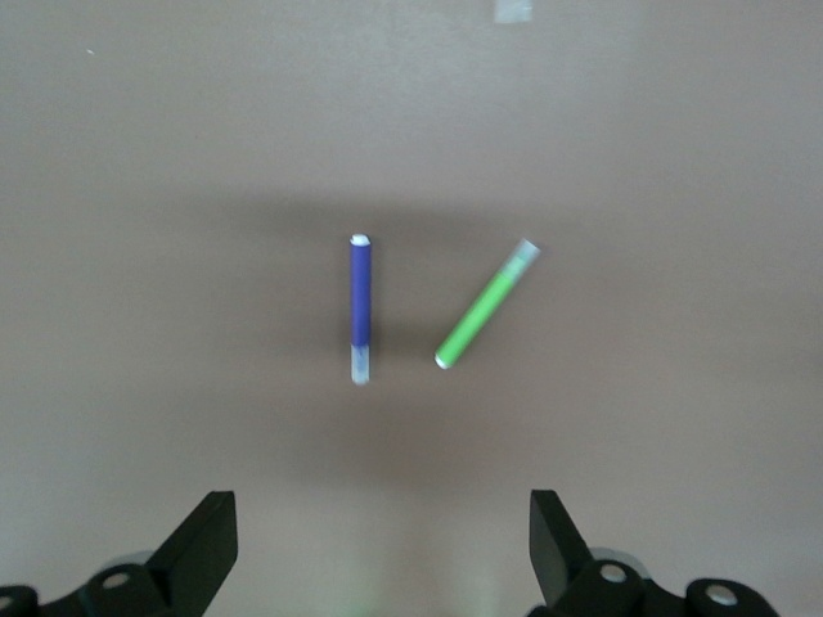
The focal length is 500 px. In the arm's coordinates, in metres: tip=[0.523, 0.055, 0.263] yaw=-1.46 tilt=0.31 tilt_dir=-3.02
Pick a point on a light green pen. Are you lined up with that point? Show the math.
Light green pen: pixel (507, 277)
Spot straight below the gripper: (400, 270)
Error right in the image ≈ 0.084 m
Error up in the image ≈ -0.006 m
Image right, in the arm's axes = (cos(yaw), sin(yaw)) = (cos(-1.46), sin(-1.46)) = (0.111, -0.994)
Image up, in the arm's axes = (-sin(yaw), cos(yaw)) = (0.994, 0.111)
Move = error right × image right + error up × image up = 0.084 × (0.111, -0.994) + (-0.006) × (0.994, 0.111) = (0.003, -0.084) m
New position = tip + move = (0.523, 0.055) + (0.003, -0.084) = (0.526, -0.029) m
Length of the move = √(0.003² + (-0.084)²) = 0.084 m
Lined up (within 0.02 m)? 0.084 ≥ 0.02, so no
